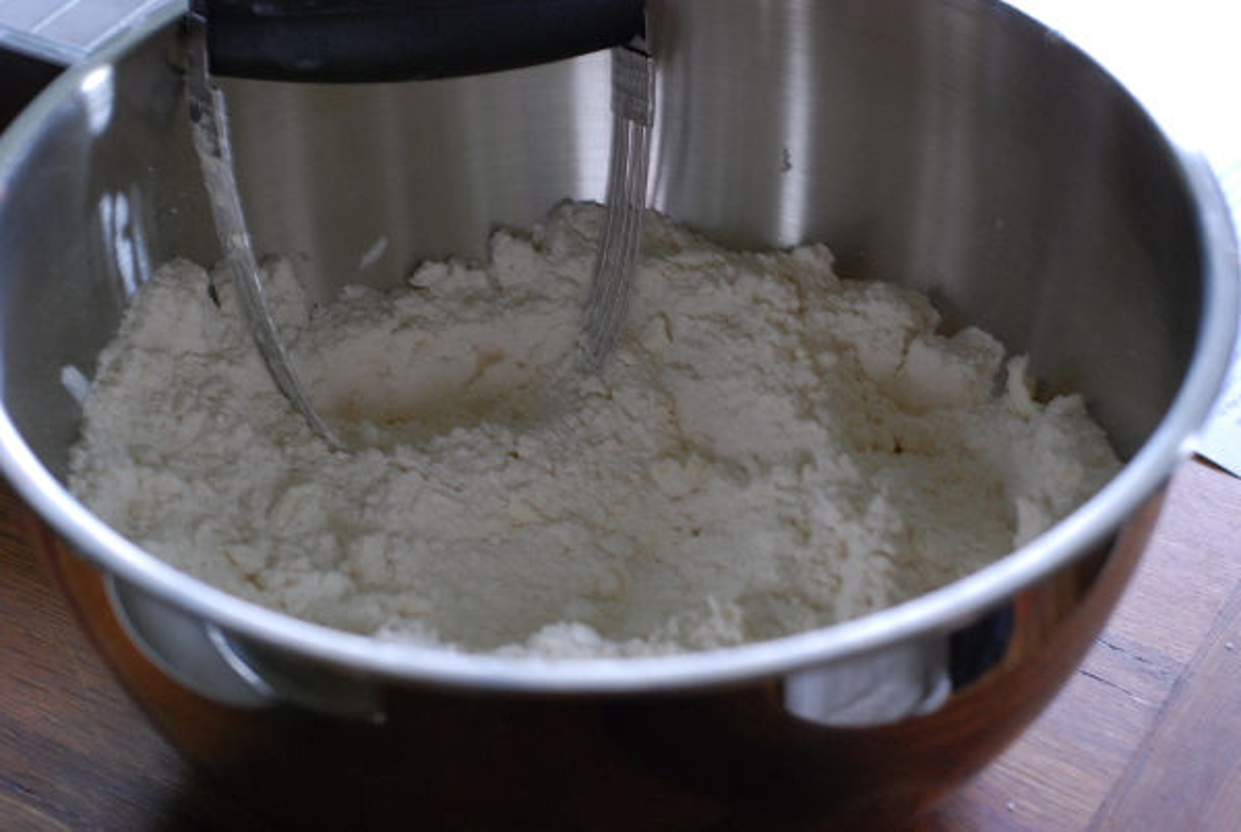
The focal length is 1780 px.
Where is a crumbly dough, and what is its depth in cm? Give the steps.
Pixel: (567, 460)
Edges: (79, 443), (1113, 460)
Apparent size = sqrt((1113 - 79)^2 + (460 - 443)^2) = 1034 px
Physical size: about 20.0 cm
Distance = focal length * physical size / apparent size = 1780 * 20.0 / 1034 = 34.4 cm
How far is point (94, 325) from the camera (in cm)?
33.9
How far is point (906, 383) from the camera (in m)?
0.365
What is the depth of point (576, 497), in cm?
34.6
